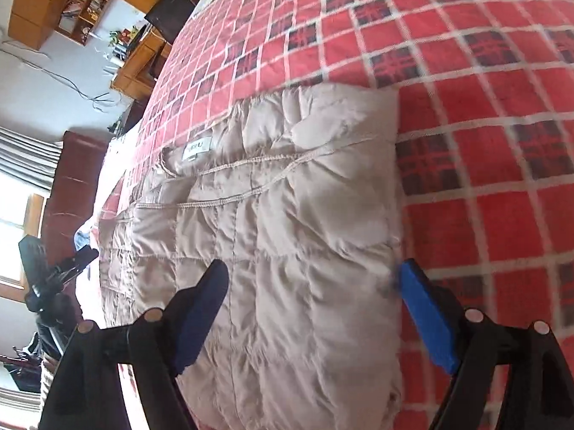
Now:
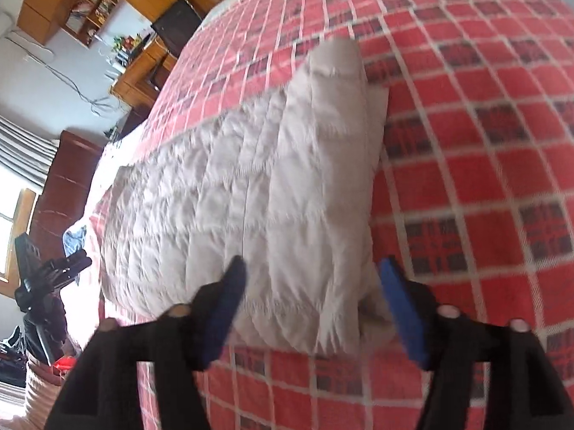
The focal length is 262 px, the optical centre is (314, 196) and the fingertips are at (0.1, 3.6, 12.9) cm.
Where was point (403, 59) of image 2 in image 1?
[420, 54]
